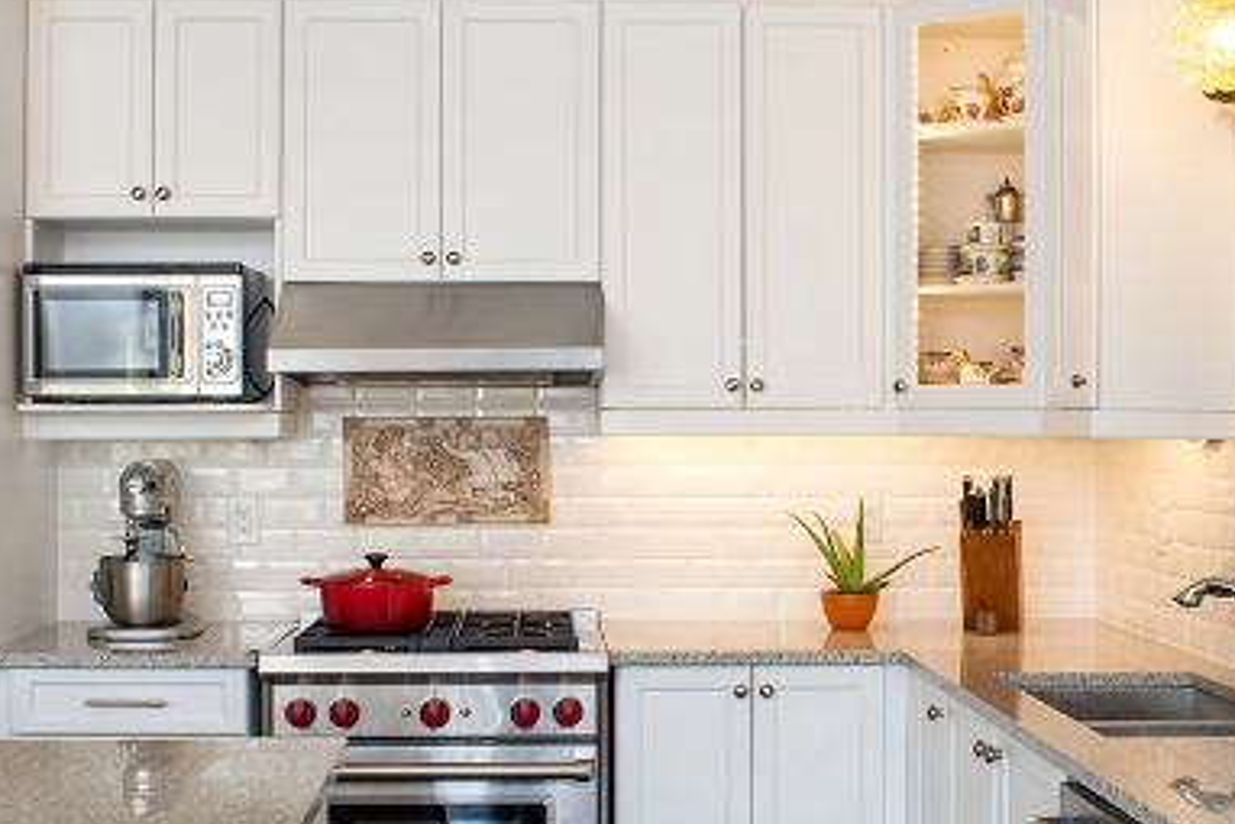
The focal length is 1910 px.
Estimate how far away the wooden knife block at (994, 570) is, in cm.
453.1
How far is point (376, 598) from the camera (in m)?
4.28
